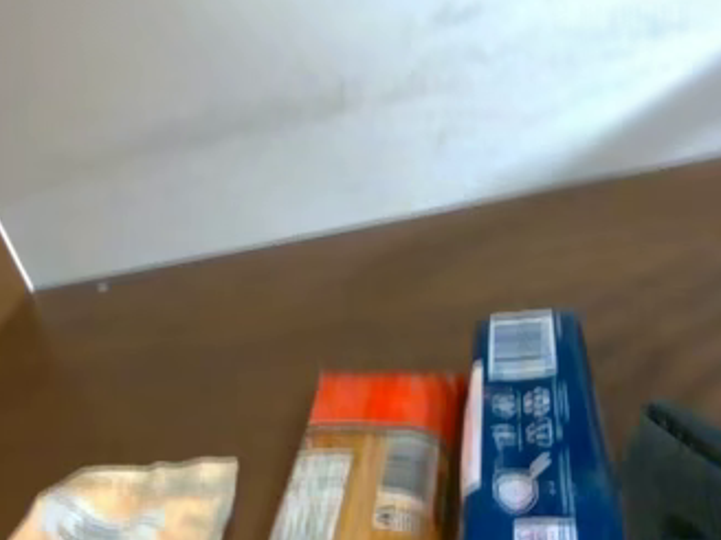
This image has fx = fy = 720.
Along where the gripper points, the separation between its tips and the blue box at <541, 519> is 113 millimeters.
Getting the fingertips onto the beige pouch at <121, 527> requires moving 89 millimeters to the left, 290 millimeters down and 217 millimeters forward.
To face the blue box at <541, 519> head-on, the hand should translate 101 millimeters to the right and 154 millimeters down.
